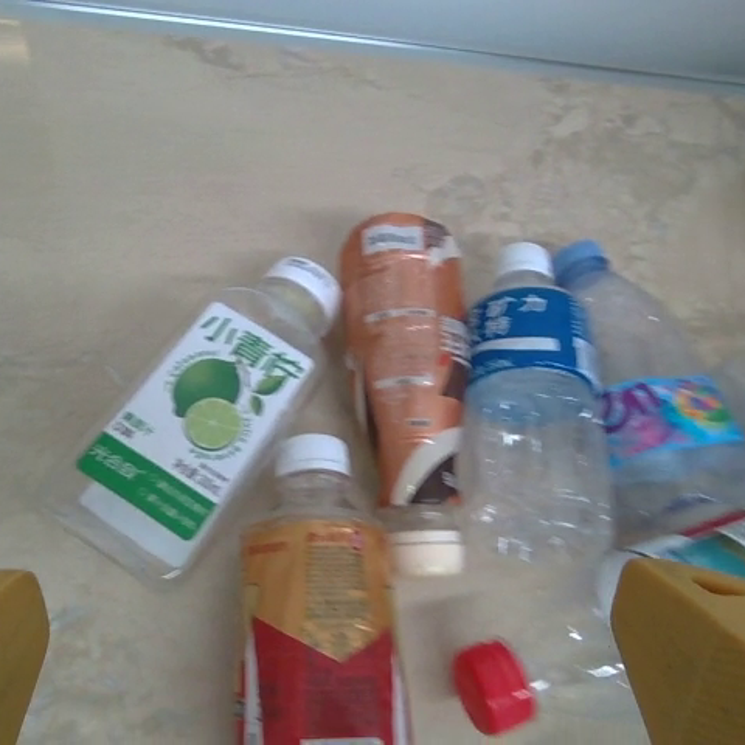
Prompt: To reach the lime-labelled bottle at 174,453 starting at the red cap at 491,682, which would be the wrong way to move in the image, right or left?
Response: Right

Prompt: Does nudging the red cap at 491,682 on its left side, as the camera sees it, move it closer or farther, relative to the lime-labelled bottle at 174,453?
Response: Farther

